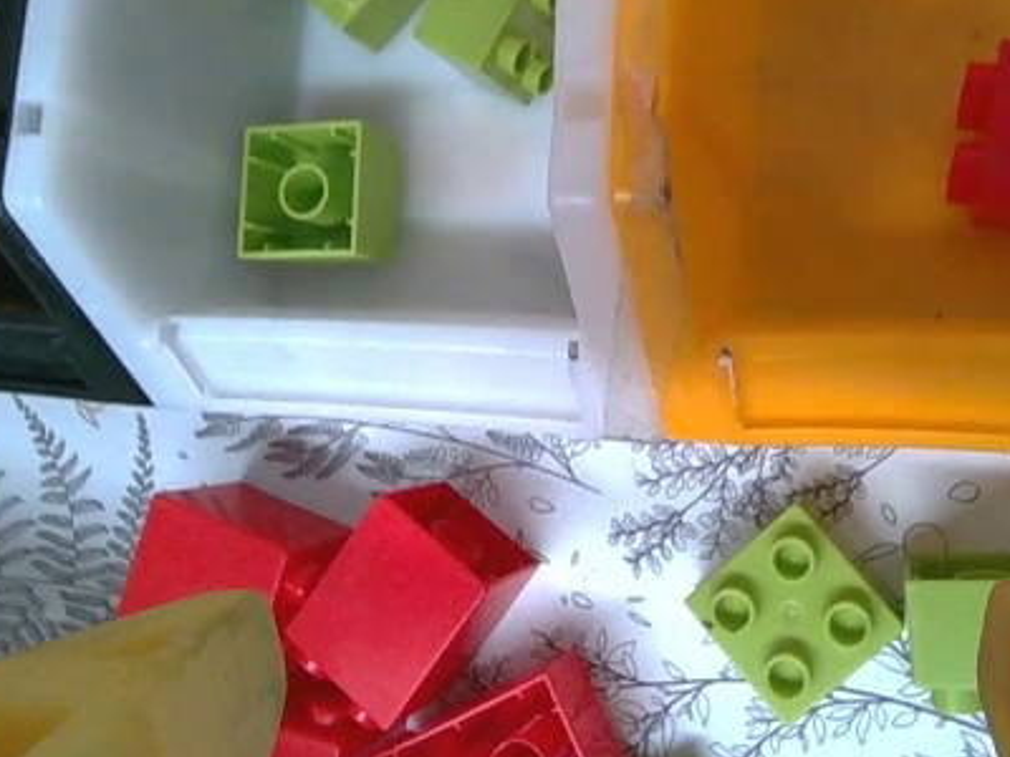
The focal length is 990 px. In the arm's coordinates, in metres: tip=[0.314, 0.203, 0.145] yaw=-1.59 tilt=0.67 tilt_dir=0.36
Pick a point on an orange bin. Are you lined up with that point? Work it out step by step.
Orange bin: at (965, 392)
Going straight down, the gripper lands at: (782, 523)
Error right in the picture ~ 0.037 m
Error up in the picture ~ 0.024 m
Picture right, in the arm's axes = (cos(yaw), sin(yaw)) = (cos(-1.59), sin(-1.59)) = (-0.019, -1.000)
Picture up, in the arm's axes = (-sin(yaw), cos(yaw)) = (1.000, -0.019)
Move = error right * picture right + error up * picture up = 0.037 * (-0.019, -1.000) + 0.024 * (1.000, -0.019) = (0.023, -0.037) m
New position = tip + move = (0.314, 0.203) + (0.023, -0.037) = (0.337, 0.166) m
Distance to move = sqrt(0.023**2 + (-0.037)**2) = 0.044 m
Lined up (within 0.02 m)? 0.044 >= 0.02, so no
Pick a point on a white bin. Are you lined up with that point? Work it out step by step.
White bin: at (359, 362)
Going straight down, the gripper lands at: (782, 523)
Error right in the picture ~ -0.082 m
Error up in the picture ~ 0.034 m
Picture right, in the arm's axes = (cos(yaw), sin(yaw)) = (cos(-1.59), sin(-1.59)) = (-0.019, -1.000)
Picture up, in the arm's axes = (-sin(yaw), cos(yaw)) = (1.000, -0.019)
Move = error right * picture right + error up * picture up = -0.082 * (-0.019, -1.000) + 0.034 * (1.000, -0.019) = (0.036, 0.081) m
New position = tip + move = (0.314, 0.203) + (0.036, 0.081) = (0.350, 0.284) m
Distance to move = sqrt(0.036**2 + 0.081**2) = 0.089 m
Lined up (within 0.02 m)? 0.089 >= 0.02, so no
